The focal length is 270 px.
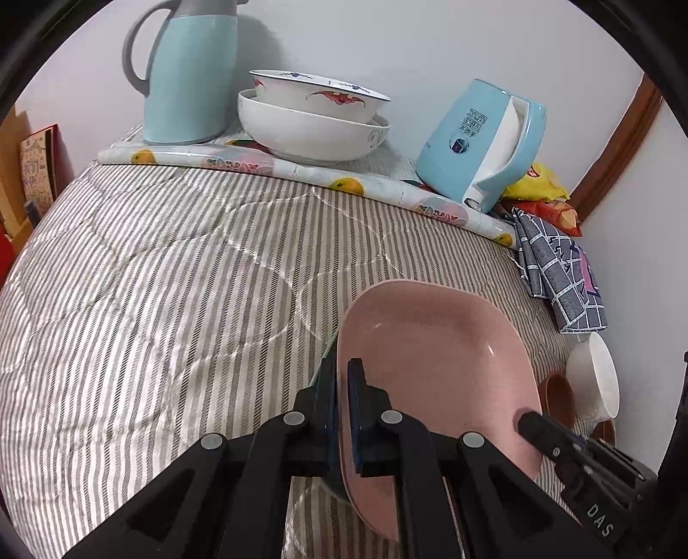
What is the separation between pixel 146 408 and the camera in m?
0.119

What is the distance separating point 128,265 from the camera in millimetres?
162

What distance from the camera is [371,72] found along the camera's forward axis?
0.304 metres

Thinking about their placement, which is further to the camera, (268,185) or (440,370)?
(268,185)

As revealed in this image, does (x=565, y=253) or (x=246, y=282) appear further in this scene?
(x=565, y=253)

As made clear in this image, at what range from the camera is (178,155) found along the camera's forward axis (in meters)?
0.224

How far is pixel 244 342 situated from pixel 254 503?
0.131m

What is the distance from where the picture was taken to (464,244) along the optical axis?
1.023 feet

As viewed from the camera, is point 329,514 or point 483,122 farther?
point 483,122

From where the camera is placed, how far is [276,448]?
62 mm

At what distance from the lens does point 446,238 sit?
303 millimetres

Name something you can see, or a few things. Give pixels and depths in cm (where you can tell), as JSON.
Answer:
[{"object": "light blue thermos jug", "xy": [189, 73]}, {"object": "blue kettle", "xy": [482, 142], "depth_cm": 27.0}, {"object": "fruit-print mat", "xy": [301, 172], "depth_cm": 25.8}, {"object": "pink square plate", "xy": [434, 370], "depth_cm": 16.2}]

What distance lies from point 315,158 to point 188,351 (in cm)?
22.8

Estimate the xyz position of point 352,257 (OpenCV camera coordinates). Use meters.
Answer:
(0.012, -0.036, 0.234)

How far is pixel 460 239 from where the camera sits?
1.031 ft

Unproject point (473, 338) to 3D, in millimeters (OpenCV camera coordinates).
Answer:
(98, 29, 175)

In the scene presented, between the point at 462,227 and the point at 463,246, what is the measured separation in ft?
0.105

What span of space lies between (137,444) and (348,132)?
31.0 cm
